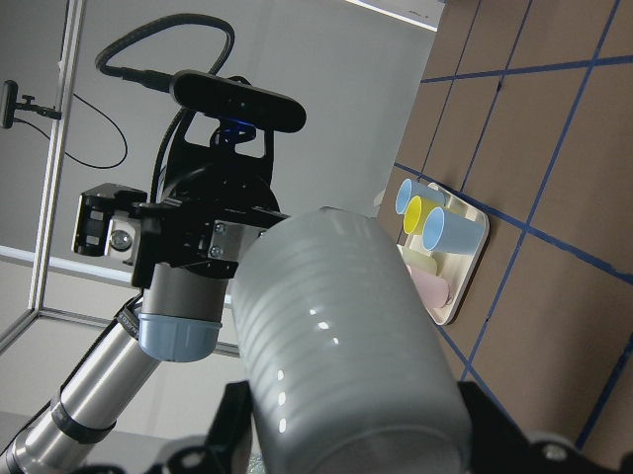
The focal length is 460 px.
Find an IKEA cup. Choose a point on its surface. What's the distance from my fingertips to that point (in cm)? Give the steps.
Where the fingertips would meet: pixel (353, 405), depth ~ 16.0 cm
IKEA cup: pixel (449, 232), depth ~ 75.9 cm
Forward = object depth - fingertip depth = 75.9 - 16.0 = 59.9 cm
Right of the fingertips ~ 20.0 cm
Down from the fingertips ~ -6.3 cm
Straight-line distance = sqrt(forward**2 + right**2 + down**2) = sqrt(59.9**2 + 20.0**2 + (-6.3)**2) = 63.5 cm
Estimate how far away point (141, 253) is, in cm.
20.1
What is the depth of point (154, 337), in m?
0.36
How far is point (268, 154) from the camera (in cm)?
29.9
